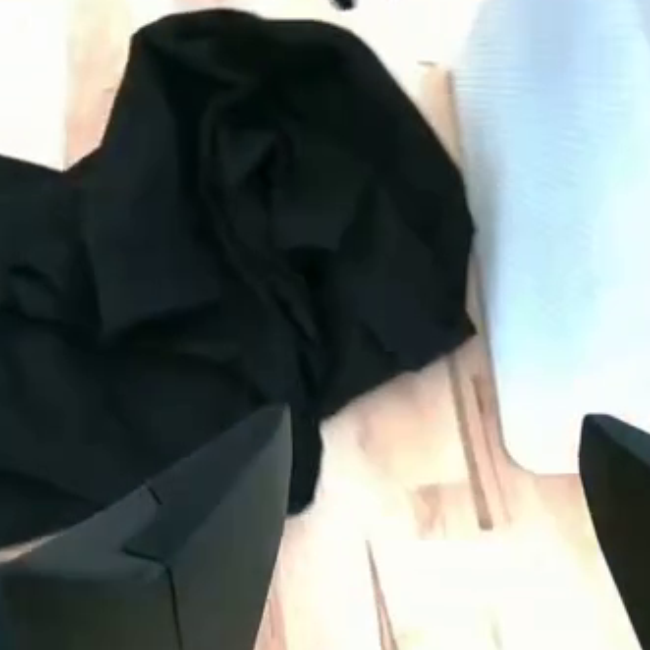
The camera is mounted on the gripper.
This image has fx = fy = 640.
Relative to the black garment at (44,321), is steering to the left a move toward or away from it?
toward
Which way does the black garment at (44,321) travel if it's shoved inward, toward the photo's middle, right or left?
right
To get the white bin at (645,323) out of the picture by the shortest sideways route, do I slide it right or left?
right
